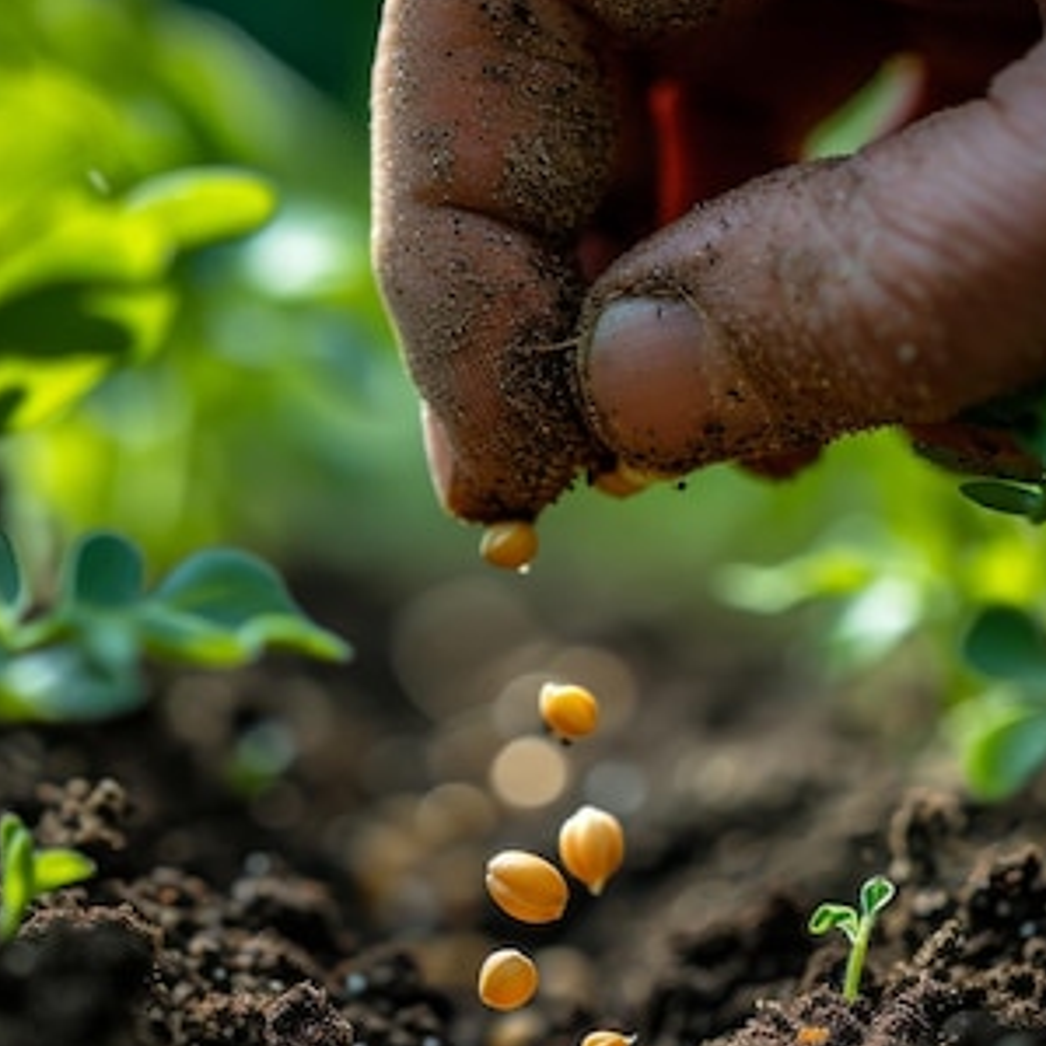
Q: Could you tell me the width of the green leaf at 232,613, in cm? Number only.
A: 1.2
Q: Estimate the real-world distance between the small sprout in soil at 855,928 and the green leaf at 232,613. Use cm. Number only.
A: 8.1
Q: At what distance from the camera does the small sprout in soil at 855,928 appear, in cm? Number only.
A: 37.9
